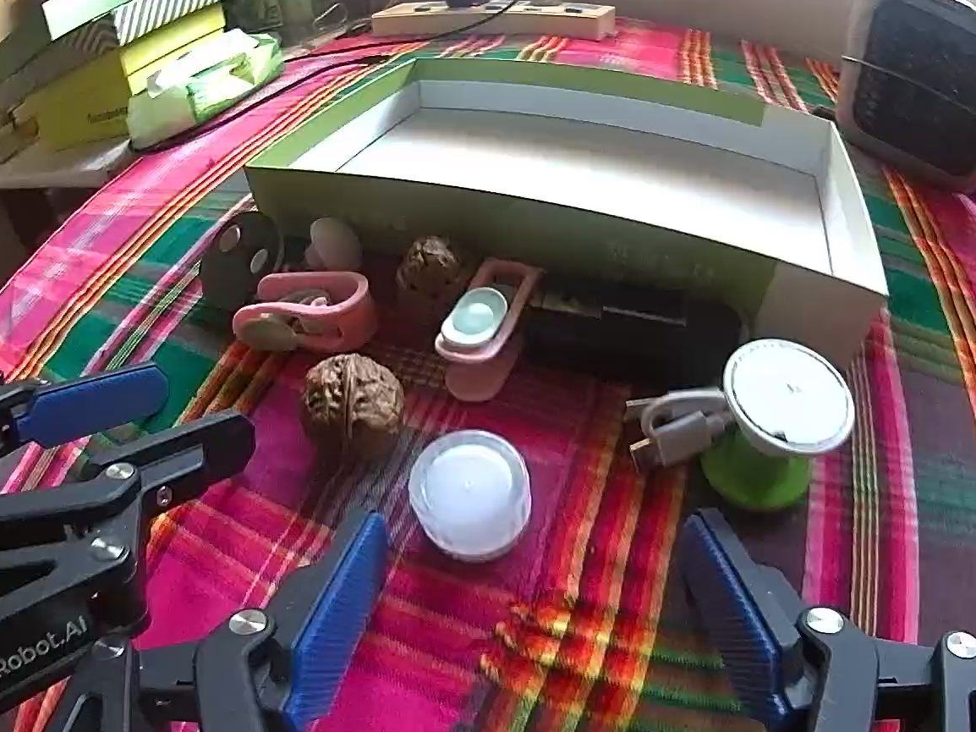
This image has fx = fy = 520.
Would the pink clip get closer to the centre if the camera's view shifted left? yes
Scanning the image from right to left, is the pink clip passed before the white round jar? no
